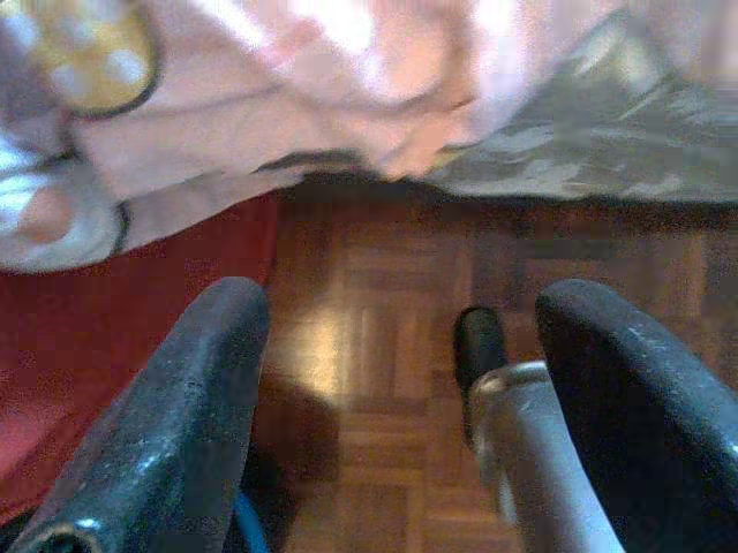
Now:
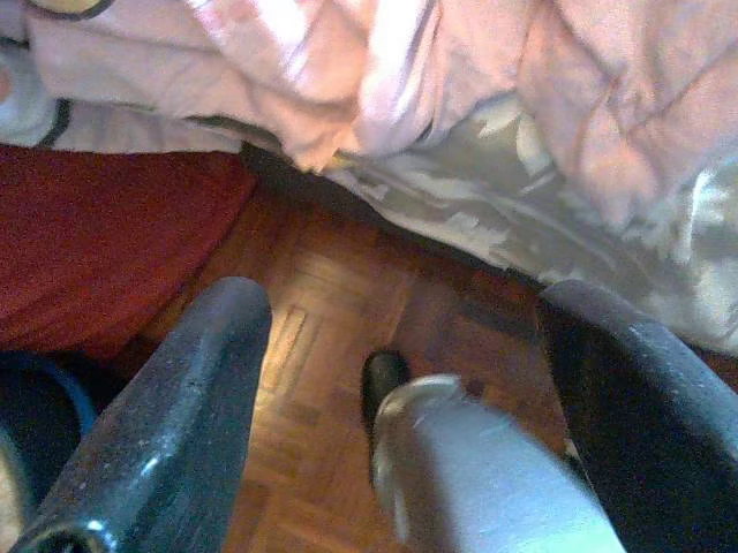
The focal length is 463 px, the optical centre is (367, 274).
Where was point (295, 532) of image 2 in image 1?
[444, 516]
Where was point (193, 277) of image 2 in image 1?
hidden
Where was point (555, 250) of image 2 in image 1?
[644, 163]
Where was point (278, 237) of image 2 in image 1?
[323, 246]
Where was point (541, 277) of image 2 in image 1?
[624, 194]
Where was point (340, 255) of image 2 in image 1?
[390, 241]
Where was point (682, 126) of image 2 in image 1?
out of view
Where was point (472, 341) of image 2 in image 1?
[547, 279]
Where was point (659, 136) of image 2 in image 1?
out of view
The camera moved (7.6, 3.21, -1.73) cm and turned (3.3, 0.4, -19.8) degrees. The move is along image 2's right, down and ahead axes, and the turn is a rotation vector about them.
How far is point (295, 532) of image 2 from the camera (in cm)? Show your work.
In image 1: (444, 516)
Lens distortion: small
Corrected for the turn = (444, 516) rotated by (-3.3, -0.4, 19.8) degrees = (349, 562)
Shift in x = 349 - 295 = 54 px
Pixels from centre = 349 - 367 = -18 px
Depth = (focal length * move right - pixels from centre * move ahead) / shift = (463 * 7.6 - (-18) * (-1.73)) / 54 = (3518.8 - 31.14) / 54 = 3487.66 / 54 = 64.6 cm
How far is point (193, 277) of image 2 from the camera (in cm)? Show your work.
In image 1: hidden, so can't triangulate
Depth by eye ~ 63.4 cm
